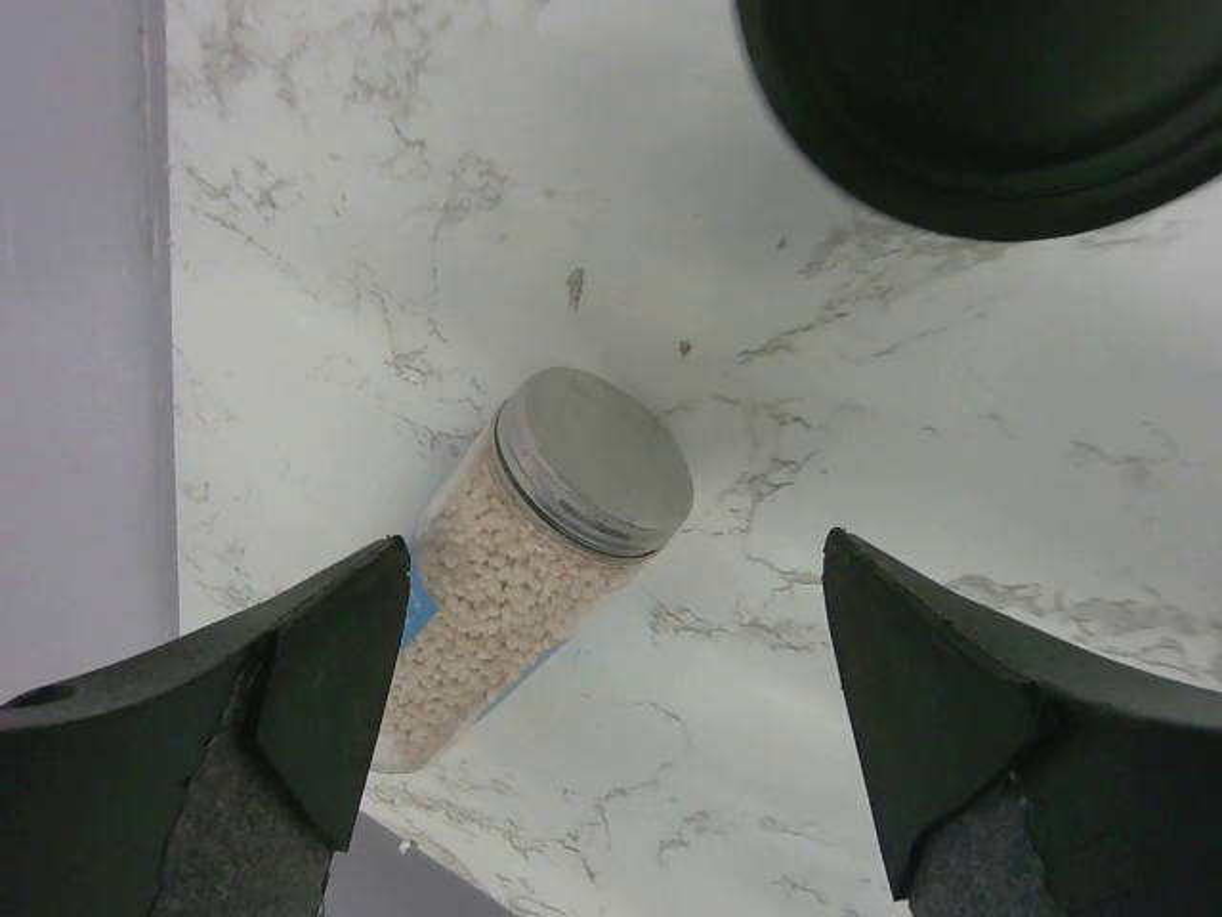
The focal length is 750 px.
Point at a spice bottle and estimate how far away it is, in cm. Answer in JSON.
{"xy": [569, 491], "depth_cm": 18.5}
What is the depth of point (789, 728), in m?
0.247
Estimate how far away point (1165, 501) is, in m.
0.179
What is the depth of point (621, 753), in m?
0.282
